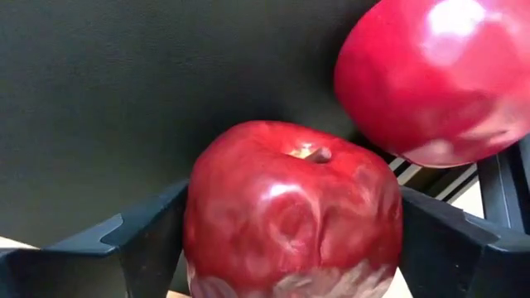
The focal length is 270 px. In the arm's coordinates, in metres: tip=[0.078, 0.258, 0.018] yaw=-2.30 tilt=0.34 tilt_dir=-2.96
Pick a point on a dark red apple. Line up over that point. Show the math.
Dark red apple: pixel (291, 210)
Going straight down, the gripper lands at: (291, 195)
Error right in the image ≈ -0.012 m
Error up in the image ≈ 0.024 m, ignoring height (the point only appears below the landing spot because of the viewpoint)
Image right, in the arm's axes = (cos(yaw), sin(yaw)) = (cos(-2.30), sin(-2.30)) = (-0.666, -0.746)
Image up, in the arm's axes = (-sin(yaw), cos(yaw)) = (0.746, -0.666)
Move = error right × image right + error up × image up = -0.012 × (-0.666, -0.746) + 0.024 × (0.746, -0.666) = (0.026, -0.007) m
Target = tip + move = (0.078, 0.258) + (0.026, -0.007) = (0.104, 0.251) m
Length of the move = √(0.026² + (-0.007)²) = 0.027 m
Lined up to begin with (within 0.02 m)? 0.027 ≥ 0.02, so no
